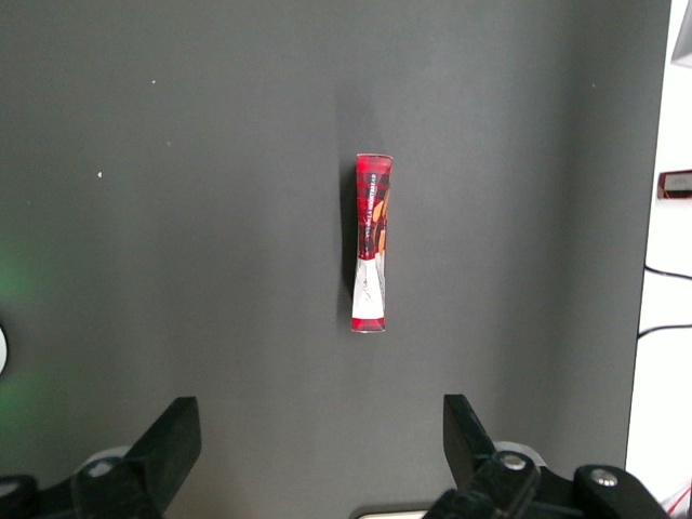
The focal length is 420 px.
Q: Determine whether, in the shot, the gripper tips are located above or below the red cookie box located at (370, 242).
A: Below
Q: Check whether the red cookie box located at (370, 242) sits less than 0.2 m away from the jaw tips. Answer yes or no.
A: No
